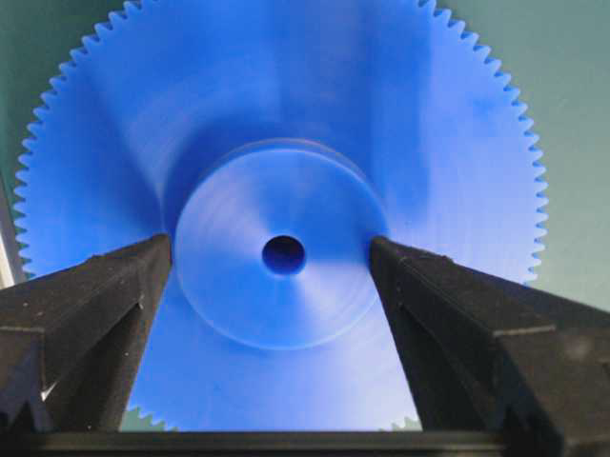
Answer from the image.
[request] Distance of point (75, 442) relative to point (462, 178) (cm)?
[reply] 13.4
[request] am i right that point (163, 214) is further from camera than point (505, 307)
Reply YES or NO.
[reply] YES
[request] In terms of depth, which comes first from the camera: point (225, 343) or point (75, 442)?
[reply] point (75, 442)
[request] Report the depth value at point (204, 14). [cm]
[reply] 16.4
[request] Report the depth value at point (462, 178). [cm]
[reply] 18.1
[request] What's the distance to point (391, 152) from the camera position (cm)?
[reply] 17.8
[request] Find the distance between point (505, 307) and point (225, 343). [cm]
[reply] 11.2
